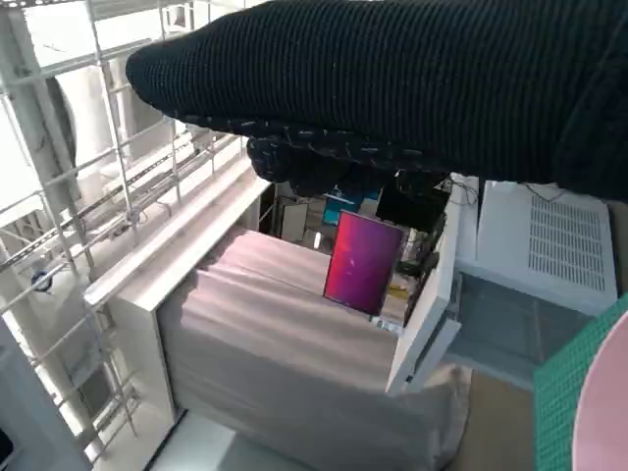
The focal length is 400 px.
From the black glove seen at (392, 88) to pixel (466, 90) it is 0.5 inches.
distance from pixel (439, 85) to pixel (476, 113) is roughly 0.3 inches
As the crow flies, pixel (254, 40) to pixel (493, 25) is 1.7 inches.
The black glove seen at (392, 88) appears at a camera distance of 2.8 inches.
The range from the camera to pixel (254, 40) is 3.1 inches.
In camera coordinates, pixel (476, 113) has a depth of 2.7 inches.
